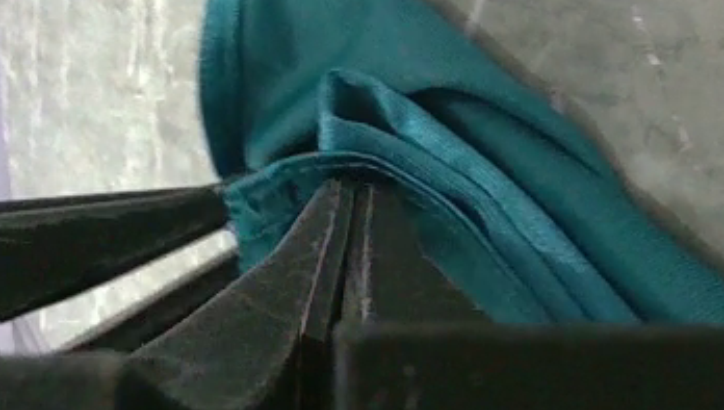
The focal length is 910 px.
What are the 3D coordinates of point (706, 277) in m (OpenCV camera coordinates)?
(0.045, 0.009, 0.119)

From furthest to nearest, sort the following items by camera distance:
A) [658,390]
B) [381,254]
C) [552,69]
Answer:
[552,69] → [381,254] → [658,390]

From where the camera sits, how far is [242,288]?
0.099 m

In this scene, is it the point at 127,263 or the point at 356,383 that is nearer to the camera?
the point at 356,383

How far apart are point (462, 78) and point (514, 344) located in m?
0.110

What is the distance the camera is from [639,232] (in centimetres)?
12.4

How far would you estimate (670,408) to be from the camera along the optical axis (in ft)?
0.107

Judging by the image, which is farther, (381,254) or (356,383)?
(381,254)

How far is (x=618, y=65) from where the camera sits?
12.7 centimetres

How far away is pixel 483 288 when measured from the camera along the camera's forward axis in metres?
0.140

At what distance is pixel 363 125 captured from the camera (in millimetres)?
150

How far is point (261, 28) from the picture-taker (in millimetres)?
171

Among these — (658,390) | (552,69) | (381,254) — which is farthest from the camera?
(552,69)

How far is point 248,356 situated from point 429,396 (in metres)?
0.048

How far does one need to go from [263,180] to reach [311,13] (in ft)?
0.105

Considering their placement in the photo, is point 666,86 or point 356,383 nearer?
point 356,383

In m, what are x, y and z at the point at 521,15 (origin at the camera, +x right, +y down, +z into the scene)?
(0.025, -0.030, 0.141)

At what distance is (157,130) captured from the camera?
0.989 feet

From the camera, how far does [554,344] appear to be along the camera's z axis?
0.034m

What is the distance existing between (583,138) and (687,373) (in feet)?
0.337

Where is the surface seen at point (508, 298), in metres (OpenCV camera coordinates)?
(0.022, 0.013, 0.136)

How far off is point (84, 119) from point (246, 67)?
0.215 meters
